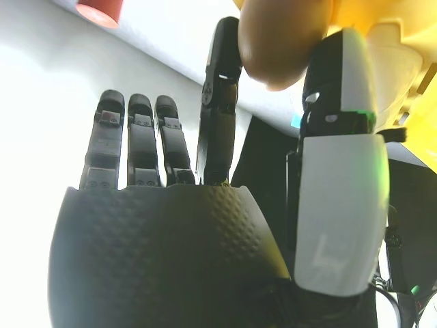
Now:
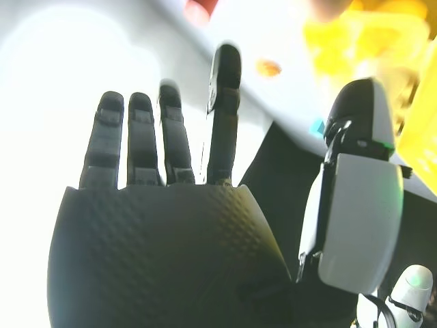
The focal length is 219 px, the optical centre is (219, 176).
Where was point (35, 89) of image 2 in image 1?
out of view
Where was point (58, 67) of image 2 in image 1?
out of view
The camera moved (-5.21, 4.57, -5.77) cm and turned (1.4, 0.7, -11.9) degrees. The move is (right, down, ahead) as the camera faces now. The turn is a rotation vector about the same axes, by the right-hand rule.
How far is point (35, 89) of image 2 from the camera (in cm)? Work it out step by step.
Match in image 1: out of view, so can't triangulate
Depth ~ 36.1 cm
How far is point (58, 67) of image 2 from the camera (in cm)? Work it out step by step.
Match in image 1: out of view, so can't triangulate
Depth ~ 37.6 cm
